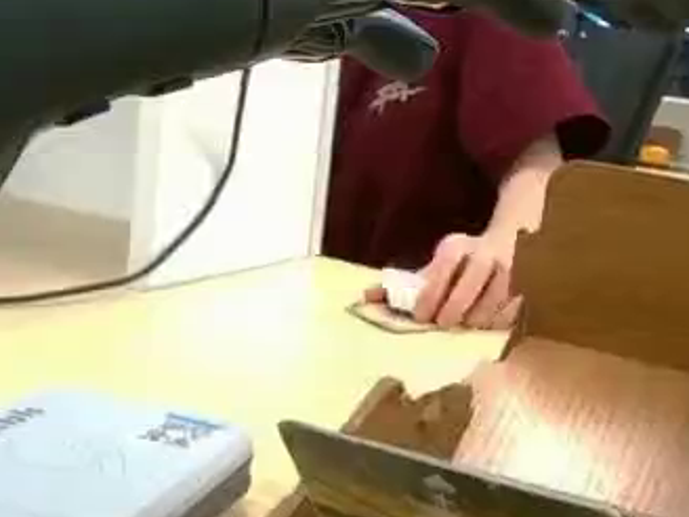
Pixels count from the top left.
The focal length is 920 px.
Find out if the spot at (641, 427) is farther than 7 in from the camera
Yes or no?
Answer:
Yes.
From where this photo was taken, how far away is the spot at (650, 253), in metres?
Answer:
0.258 m.
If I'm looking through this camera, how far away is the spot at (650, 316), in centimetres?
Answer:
26.1 cm.
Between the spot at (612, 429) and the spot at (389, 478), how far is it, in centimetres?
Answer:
12.3 cm.
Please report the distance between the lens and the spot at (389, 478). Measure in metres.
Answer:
0.135 m.
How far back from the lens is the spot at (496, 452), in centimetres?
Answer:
23.6 cm.
